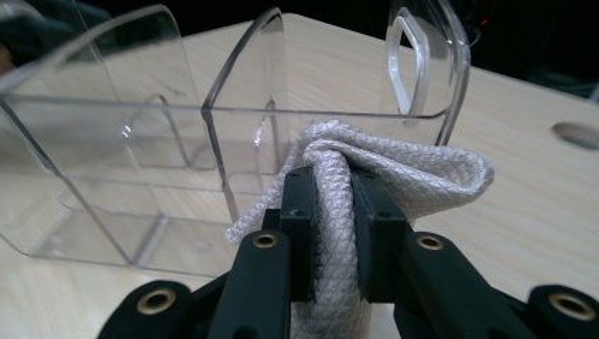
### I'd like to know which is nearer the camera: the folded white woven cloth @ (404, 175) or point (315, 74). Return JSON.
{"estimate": "folded white woven cloth @ (404, 175)"}

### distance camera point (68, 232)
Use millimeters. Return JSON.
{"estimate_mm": 218}

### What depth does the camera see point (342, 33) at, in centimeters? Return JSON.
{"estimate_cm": 53.6}

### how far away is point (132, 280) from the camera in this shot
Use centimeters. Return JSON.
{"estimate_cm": 18.9}

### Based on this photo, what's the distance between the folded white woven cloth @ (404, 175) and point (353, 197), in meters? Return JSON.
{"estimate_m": 0.021}

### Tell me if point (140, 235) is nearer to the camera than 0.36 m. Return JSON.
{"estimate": true}

